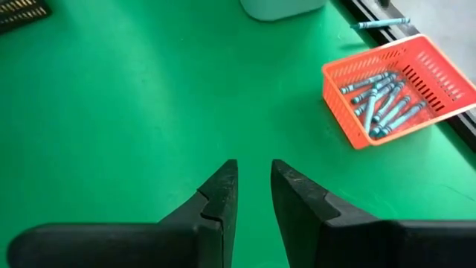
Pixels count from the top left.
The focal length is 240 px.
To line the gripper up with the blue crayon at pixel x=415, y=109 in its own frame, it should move 0.226m to the right and 0.026m down.
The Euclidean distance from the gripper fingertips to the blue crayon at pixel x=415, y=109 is 0.311m.
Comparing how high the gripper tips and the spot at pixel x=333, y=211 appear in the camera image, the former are higher.
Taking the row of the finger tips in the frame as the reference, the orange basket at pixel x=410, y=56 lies above it.
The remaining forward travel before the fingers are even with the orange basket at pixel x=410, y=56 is 0.250m.
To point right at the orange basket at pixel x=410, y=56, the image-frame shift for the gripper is up.
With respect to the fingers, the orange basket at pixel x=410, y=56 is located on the right.
